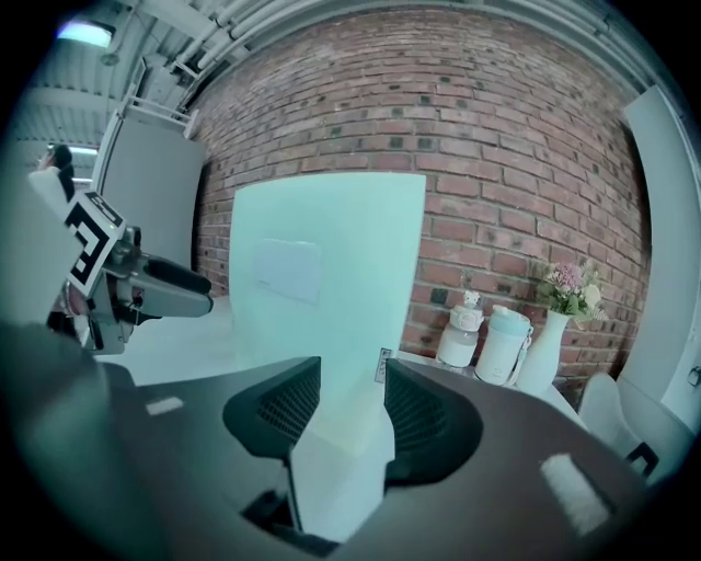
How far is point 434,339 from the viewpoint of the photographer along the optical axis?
412mm

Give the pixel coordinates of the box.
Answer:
[329,285]

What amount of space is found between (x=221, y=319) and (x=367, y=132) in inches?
29.05

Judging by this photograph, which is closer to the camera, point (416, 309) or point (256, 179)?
point (416, 309)

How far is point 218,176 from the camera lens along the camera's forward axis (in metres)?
0.65

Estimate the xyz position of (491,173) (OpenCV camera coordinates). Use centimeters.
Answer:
(36.1, -27.0, 31.2)

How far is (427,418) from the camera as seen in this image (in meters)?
0.06

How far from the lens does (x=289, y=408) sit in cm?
7.2

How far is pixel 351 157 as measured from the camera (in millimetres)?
429

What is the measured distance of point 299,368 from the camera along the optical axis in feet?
0.29

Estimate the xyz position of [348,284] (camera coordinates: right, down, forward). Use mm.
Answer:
(-3, 6, 143)

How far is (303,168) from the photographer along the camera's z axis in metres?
0.48

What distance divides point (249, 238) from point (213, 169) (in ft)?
3.28

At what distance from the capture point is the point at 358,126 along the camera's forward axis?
40.7 cm

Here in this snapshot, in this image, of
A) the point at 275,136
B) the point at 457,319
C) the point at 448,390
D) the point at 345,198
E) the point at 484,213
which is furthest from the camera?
the point at 275,136

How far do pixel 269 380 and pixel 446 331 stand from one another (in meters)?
0.36

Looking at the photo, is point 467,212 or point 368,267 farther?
point 467,212

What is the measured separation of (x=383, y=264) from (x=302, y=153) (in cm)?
57.4
